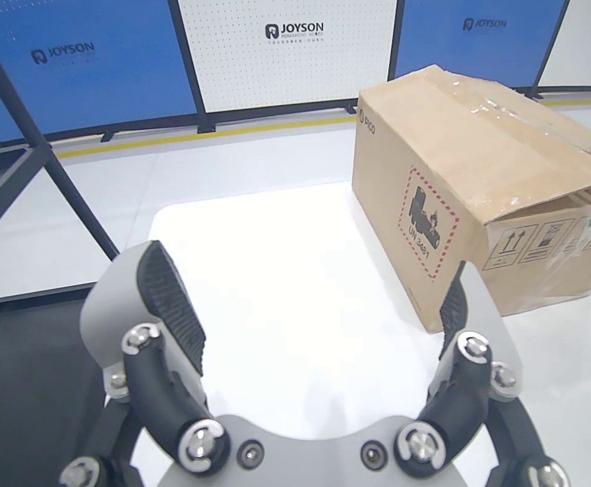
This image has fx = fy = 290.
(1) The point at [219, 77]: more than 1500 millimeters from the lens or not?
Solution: Yes.
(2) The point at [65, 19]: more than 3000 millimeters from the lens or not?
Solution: No.
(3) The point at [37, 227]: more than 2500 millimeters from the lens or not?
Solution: No.
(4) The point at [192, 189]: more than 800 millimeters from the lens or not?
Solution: Yes.
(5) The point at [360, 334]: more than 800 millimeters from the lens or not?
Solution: No.
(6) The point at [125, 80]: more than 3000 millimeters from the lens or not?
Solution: No.
